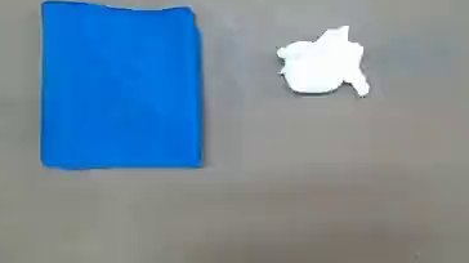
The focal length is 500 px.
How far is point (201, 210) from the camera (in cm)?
60.7
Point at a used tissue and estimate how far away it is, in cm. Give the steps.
Position in the image: (324, 67)
Edge pixels: (279, 71), (361, 60)
Apparent size = sqrt((361 - 279)^2 + (71 - 60)^2) = 83 px
Physical size ≈ 9.6 cm
Distance from the camera = focal length * physical size / apparent size = 500 * 9.6 / 83 = 57.8 cm
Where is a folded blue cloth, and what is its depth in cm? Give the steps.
Position in the image: (123, 85)
Edge pixels: (40, 85), (202, 85)
Apparent size = 202 - 40 = 162 px
Physical size ≈ 18.5 cm
Distance from the camera = focal length * physical size / apparent size = 500 * 18.5 / 162 = 57.1 cm
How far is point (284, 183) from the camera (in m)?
0.60
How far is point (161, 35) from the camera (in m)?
0.56
